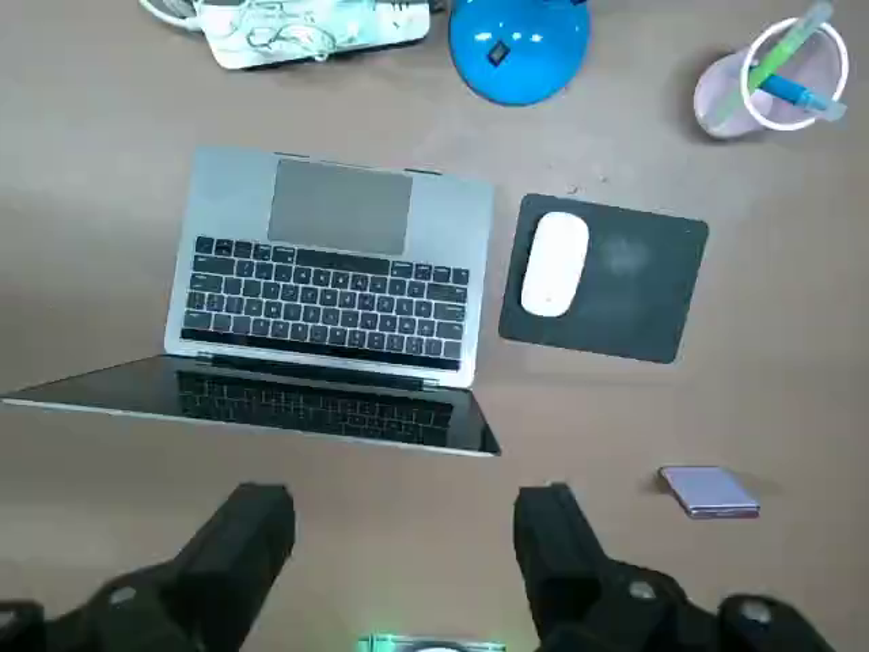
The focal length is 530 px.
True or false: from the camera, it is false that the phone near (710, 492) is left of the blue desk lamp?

true

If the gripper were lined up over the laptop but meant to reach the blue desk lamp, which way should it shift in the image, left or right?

right

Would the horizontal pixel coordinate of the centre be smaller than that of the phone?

yes

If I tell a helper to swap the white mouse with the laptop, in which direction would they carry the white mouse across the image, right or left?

left

